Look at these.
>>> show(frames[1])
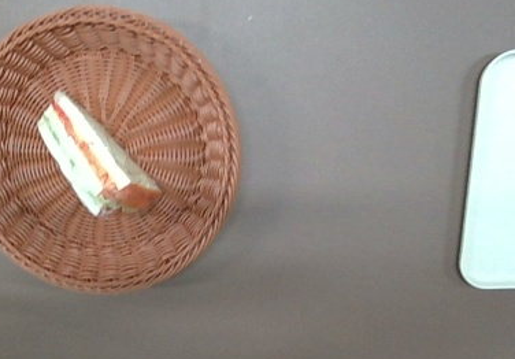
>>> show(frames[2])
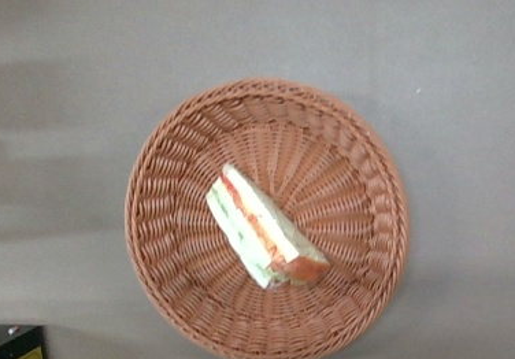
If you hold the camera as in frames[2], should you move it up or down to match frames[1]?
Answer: Down.
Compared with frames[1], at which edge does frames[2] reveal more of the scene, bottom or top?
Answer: Top.
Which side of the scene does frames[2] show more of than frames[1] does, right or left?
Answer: Left.
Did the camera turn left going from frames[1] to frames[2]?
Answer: Yes.
